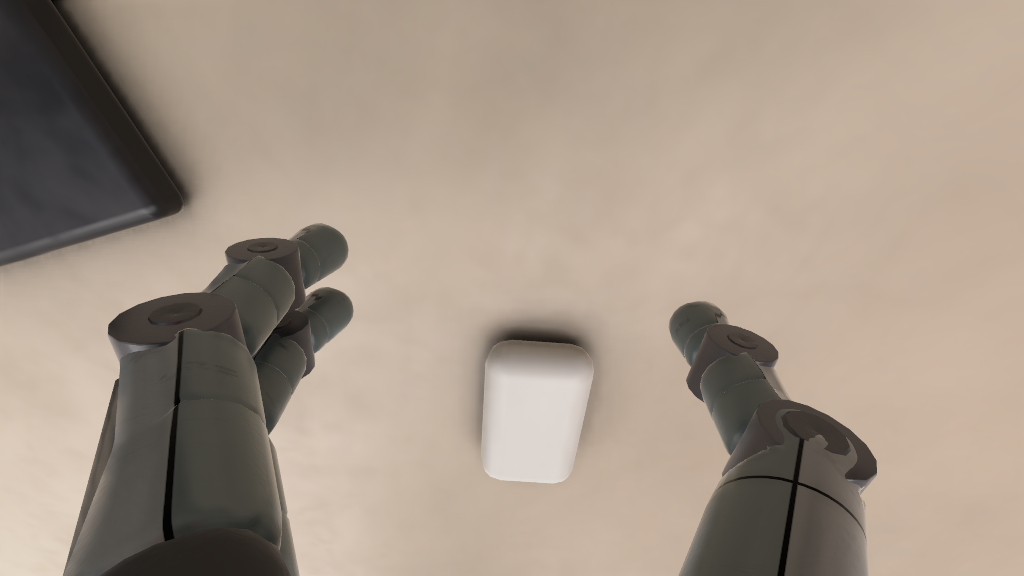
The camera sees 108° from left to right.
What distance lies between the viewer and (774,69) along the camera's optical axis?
16.4cm

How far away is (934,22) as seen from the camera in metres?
0.156

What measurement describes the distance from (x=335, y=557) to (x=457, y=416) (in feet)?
0.733

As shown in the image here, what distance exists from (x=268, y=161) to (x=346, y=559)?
361 mm

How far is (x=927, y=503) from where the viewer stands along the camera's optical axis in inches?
11.79

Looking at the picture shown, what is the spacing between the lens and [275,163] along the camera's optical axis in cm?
18.7

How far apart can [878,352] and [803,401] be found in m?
0.052

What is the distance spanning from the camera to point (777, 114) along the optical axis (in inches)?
6.80

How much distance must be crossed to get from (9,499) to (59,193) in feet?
1.131

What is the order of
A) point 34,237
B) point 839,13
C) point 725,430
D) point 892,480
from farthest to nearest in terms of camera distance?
point 892,480
point 34,237
point 839,13
point 725,430

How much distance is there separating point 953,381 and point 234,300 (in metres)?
0.385

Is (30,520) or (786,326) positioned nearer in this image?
(786,326)

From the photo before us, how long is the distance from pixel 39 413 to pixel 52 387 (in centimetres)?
3.5

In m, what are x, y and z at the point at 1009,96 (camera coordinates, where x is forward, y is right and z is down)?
(0.168, 0.223, -0.086)

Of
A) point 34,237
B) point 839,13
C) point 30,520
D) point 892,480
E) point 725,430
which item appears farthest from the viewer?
point 30,520

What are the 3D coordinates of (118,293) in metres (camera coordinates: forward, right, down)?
(0.223, -0.235, 0.003)

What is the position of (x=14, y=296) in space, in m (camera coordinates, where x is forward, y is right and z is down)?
(0.225, -0.300, 0.005)

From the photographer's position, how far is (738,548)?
5.3cm

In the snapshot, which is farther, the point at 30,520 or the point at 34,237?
the point at 30,520

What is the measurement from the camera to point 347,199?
0.638 feet

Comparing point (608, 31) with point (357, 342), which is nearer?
point (608, 31)

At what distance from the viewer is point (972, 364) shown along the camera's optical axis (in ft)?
0.774

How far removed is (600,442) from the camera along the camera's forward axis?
0.274m
